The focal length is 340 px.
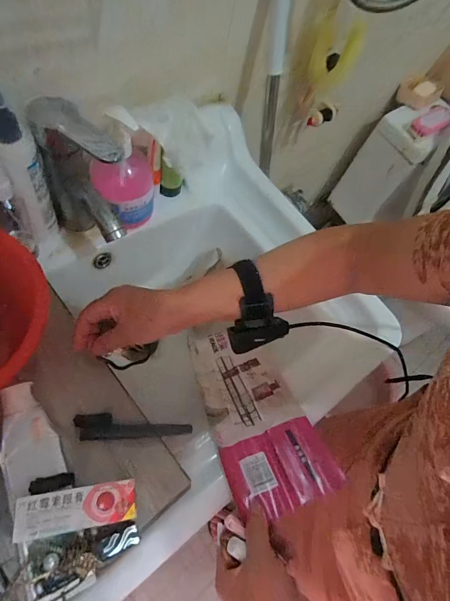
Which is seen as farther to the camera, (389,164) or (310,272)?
(389,164)

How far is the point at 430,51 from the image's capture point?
837mm

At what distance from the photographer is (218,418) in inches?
16.30

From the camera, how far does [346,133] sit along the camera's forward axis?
97.6 centimetres

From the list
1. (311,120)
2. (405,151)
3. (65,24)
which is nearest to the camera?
(65,24)

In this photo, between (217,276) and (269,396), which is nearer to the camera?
(217,276)

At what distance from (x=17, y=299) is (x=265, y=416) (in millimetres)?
313

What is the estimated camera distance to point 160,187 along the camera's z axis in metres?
0.531

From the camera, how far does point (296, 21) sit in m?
0.543

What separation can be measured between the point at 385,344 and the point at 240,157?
1.196 feet

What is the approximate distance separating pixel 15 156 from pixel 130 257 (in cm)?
23.9

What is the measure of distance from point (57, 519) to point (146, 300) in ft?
0.685

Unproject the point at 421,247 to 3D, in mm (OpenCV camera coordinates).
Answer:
(159, -43, 277)

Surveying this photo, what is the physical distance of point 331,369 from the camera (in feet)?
1.541

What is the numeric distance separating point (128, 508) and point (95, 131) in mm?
405

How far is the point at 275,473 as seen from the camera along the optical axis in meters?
0.359

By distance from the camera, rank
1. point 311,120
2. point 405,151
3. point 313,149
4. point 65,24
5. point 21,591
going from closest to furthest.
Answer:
point 21,591, point 65,24, point 311,120, point 405,151, point 313,149

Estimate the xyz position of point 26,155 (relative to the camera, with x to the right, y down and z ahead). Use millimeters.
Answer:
(-204, -148, 352)

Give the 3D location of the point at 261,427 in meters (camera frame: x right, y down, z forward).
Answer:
(0.043, 0.149, 0.403)

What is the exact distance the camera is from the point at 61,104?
1.213ft

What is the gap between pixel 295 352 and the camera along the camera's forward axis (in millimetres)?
487

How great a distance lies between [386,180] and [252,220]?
65.2 centimetres

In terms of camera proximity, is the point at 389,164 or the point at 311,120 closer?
the point at 311,120
